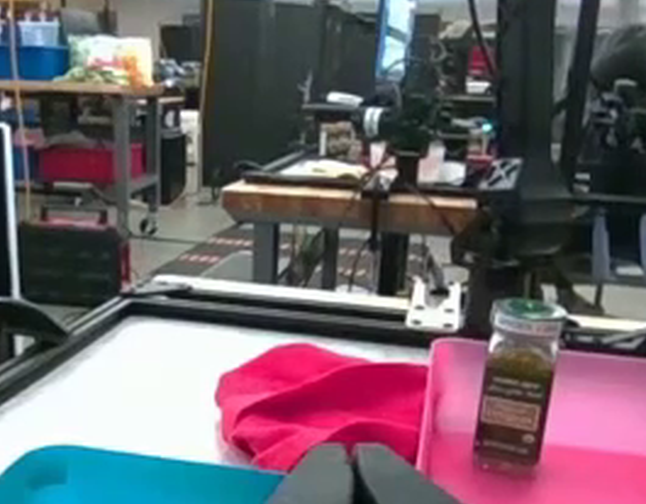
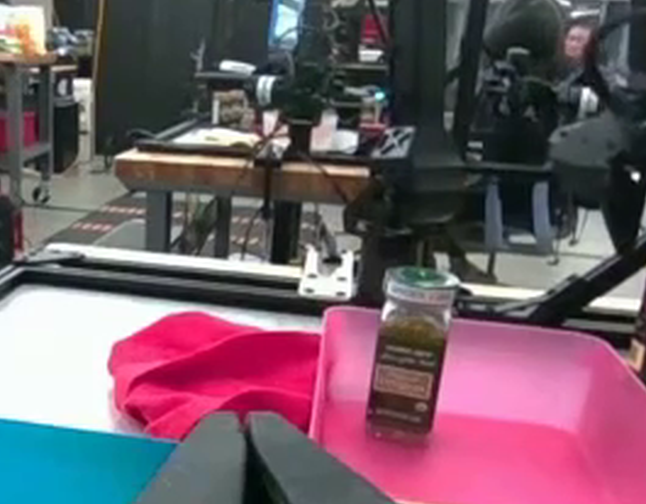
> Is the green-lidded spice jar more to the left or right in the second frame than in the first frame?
left
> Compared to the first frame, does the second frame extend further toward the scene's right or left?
right
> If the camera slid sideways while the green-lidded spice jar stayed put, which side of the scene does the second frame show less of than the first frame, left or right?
left
